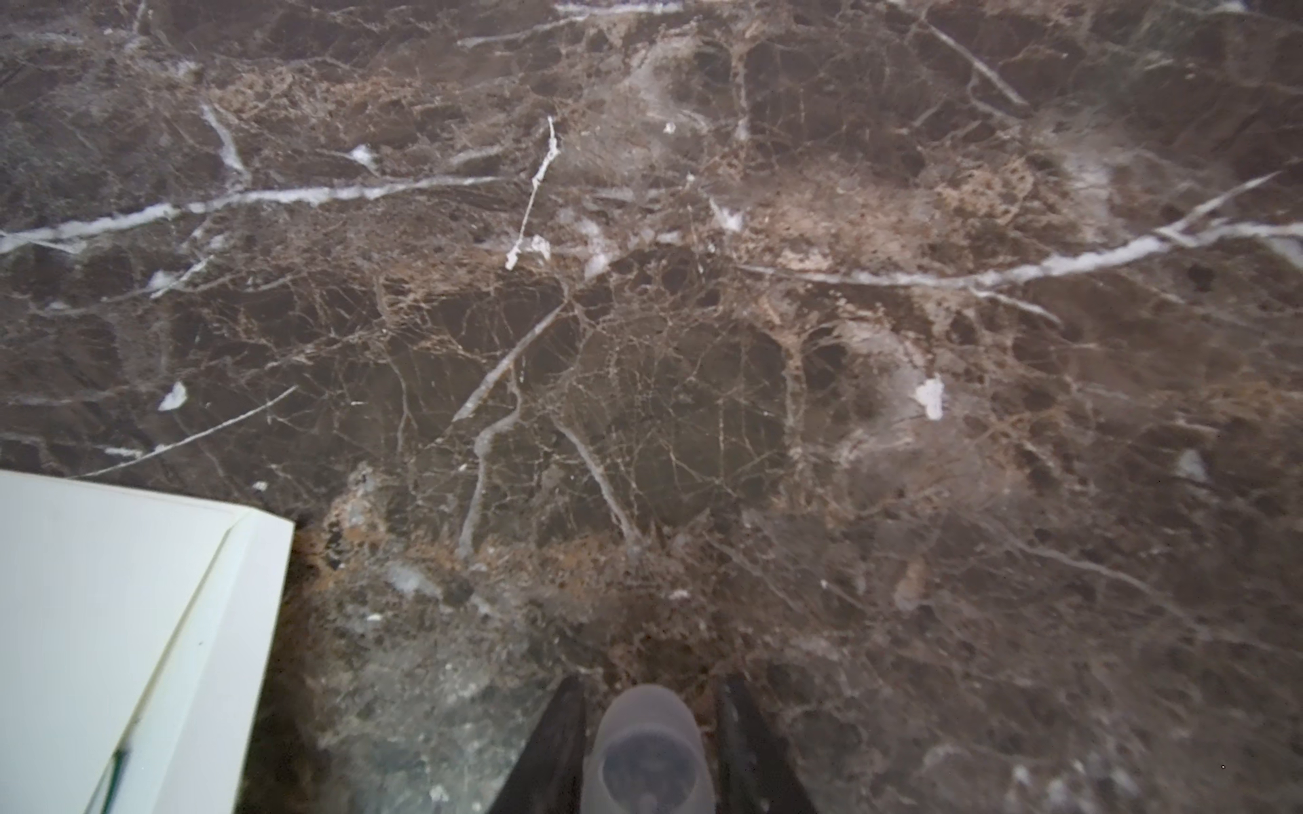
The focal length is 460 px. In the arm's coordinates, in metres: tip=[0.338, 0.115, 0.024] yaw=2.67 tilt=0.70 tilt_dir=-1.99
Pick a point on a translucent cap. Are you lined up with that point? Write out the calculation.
Translucent cap: at (645, 747)
Going straight down, the gripper lands at: (645, 646)
Error right in the image ≈ 0.000 m
Error up in the image ≈ -0.011 m
Image right, in the arm's axes = (cos(yaw), sin(yaw)) = (cos(2.67), sin(2.67)) = (-0.891, 0.454)
Image up, in the arm's axes = (-sin(yaw), cos(yaw)) = (-0.454, -0.891)
Move = error right · image right + error up · image up = 0.000 · (-0.891, 0.454) + (-0.011) · (-0.454, -0.891) = (0.005, 0.010) m
New position = tip + move = (0.338, 0.115) + (0.005, 0.010) = (0.343, 0.125) m
Distance to move = √(0.005² + 0.010²) = 0.011 m
Lined up (within 0.02 m)? 0.011 < 0.02, so yes
